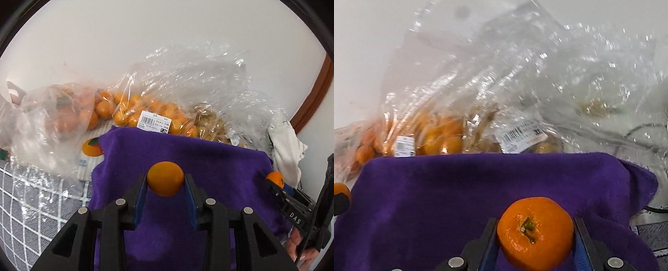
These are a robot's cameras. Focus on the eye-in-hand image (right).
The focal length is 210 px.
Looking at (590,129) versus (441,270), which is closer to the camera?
(441,270)

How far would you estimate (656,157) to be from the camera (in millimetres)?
187

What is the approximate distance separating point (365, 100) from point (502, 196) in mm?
390

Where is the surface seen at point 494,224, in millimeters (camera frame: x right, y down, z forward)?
(-5, 47, 103)

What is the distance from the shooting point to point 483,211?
195 mm

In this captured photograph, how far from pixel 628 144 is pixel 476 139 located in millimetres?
181

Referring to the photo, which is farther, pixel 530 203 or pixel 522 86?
pixel 522 86

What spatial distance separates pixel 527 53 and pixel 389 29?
25.2 cm

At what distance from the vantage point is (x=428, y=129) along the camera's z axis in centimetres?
29.0

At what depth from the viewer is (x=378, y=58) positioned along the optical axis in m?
0.325

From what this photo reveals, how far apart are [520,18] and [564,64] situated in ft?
0.304

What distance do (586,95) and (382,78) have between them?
36.8cm

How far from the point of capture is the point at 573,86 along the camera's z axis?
0.241 m

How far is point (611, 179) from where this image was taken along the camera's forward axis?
154mm

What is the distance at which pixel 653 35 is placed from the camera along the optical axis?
22.1cm

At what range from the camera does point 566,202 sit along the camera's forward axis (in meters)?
0.175

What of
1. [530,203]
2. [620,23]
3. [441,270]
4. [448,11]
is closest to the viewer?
[441,270]

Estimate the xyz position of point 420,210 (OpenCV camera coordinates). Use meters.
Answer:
(-0.098, 0.082, 0.215)

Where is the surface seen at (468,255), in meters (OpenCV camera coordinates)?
(-0.016, 0.051, 0.077)

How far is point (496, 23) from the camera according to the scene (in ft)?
0.844

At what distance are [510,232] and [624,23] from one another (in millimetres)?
306

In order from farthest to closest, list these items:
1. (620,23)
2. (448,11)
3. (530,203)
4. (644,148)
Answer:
1. (448,11)
2. (620,23)
3. (644,148)
4. (530,203)

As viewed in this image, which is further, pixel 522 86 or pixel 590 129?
pixel 522 86
